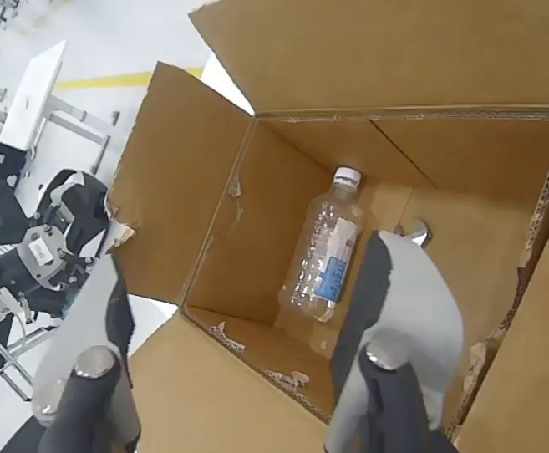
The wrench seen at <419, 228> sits 44.9cm from the camera.
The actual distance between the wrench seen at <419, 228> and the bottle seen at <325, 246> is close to 10.6cm.
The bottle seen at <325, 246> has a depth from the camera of 48.2cm.
